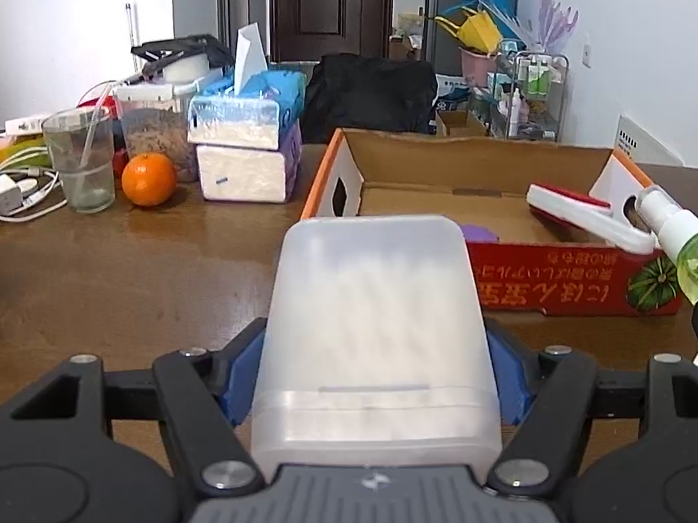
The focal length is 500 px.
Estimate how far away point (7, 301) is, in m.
0.358
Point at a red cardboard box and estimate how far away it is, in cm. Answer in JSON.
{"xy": [549, 288], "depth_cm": 36.9}
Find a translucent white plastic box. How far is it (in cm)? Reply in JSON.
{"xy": [374, 315], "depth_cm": 11.1}
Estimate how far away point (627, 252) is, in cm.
35.0
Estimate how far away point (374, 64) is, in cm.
183.0
